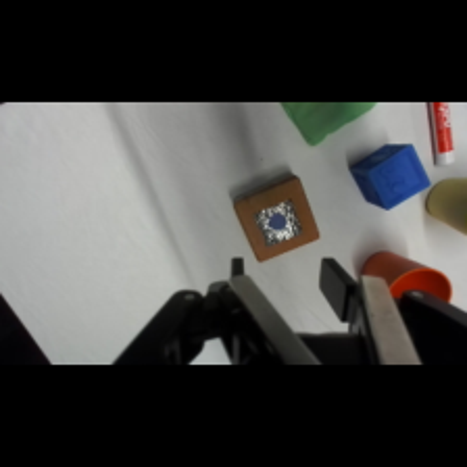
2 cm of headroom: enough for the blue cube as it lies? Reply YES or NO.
NO

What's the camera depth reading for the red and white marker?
About 32.3 cm from the camera.

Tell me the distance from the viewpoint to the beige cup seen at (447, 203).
Depth: 31.6 cm.

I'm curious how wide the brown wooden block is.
I'd estimate 8.8 cm.

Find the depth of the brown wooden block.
The brown wooden block sits about 31.5 cm away.

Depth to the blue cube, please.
29.8 cm, roughly.

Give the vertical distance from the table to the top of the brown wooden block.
Its top is 3.8 cm up.

